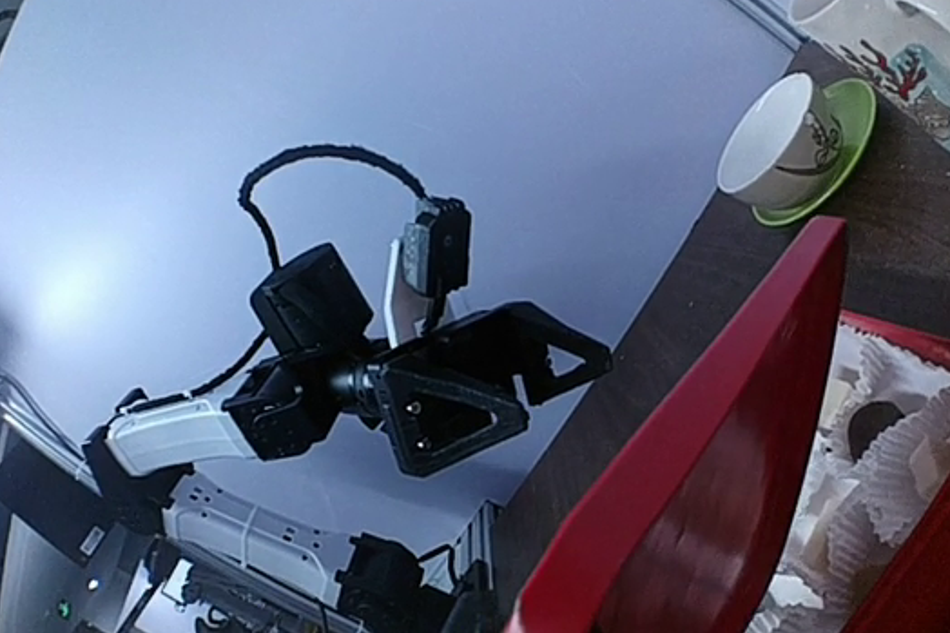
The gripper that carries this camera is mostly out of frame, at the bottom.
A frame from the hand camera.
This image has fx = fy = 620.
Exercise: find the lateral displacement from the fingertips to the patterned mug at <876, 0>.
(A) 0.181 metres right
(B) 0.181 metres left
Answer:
A
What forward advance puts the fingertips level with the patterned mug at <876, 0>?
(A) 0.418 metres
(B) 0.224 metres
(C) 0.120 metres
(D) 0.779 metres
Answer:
B
